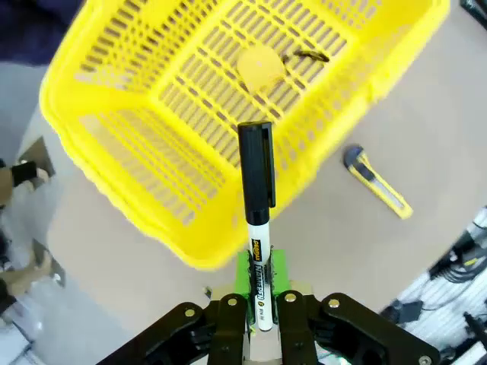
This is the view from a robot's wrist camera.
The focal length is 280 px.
the yellow-and-black utility knife at [355, 161] ↔ the black cap at [254, 133] distance (inches): 12
shallower of the yellow-and-black utility knife and the black cap at [254, 133]: black cap
length (the black cap at [254, 133]) (inches): 2
